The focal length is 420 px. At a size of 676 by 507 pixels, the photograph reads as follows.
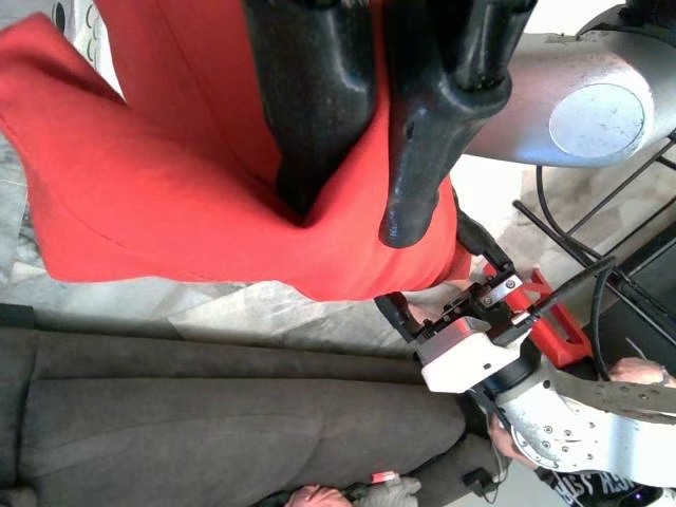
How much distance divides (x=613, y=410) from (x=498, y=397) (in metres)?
0.068

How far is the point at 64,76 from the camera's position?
0.072 metres

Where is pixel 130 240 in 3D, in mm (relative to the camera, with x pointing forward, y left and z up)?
(71, 36, 2)

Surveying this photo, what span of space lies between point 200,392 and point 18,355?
383 millimetres

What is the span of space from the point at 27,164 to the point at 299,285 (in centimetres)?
5.9

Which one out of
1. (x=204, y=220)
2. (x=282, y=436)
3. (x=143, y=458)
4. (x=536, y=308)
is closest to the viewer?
(x=204, y=220)

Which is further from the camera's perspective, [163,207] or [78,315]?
[78,315]

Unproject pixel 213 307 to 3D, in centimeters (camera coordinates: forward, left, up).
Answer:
(119.9, 36.3, -15.9)

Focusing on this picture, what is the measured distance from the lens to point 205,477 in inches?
38.02

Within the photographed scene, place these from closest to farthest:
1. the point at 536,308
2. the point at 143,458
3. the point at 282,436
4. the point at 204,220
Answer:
the point at 204,220 → the point at 536,308 → the point at 143,458 → the point at 282,436

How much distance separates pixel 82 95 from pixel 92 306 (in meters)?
1.142

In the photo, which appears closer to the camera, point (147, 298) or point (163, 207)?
point (163, 207)

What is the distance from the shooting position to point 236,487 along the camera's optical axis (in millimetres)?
1025

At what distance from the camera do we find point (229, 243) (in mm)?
65

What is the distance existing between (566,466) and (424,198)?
0.283 metres

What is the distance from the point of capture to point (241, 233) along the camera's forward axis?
0.210 ft

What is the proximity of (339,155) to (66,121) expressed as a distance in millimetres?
45

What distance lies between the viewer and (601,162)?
0.279 m

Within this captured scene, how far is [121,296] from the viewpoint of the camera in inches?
41.44

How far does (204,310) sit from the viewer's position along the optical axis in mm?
1189

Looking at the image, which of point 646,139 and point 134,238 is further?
point 646,139

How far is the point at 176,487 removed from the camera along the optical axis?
3.074ft

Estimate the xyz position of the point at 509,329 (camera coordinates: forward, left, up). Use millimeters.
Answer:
(243, -97, -44)
